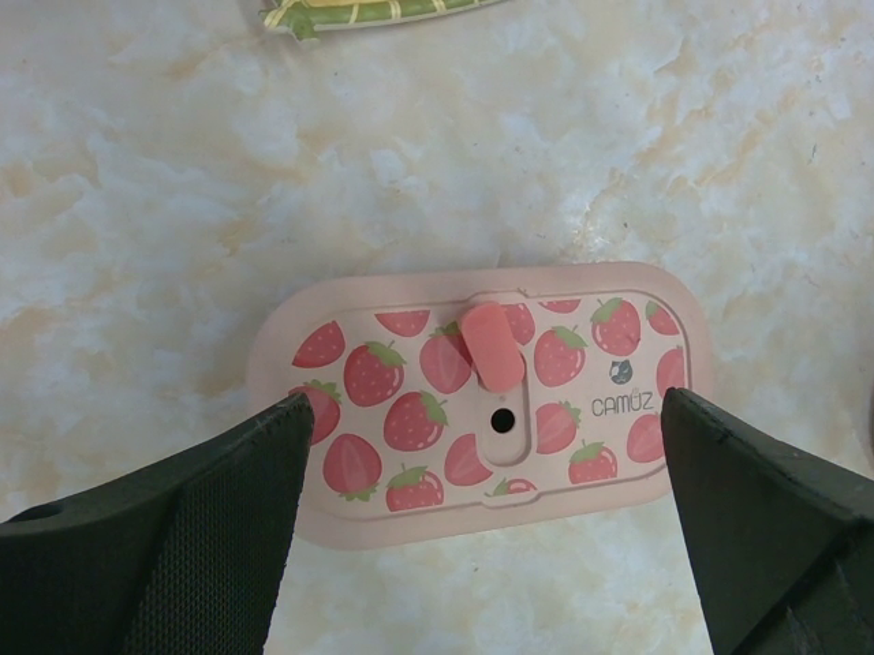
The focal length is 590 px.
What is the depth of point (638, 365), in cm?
24.6
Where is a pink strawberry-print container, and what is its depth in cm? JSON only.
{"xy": [443, 457], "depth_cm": 22.6}
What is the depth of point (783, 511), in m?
0.089
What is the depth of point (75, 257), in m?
0.238
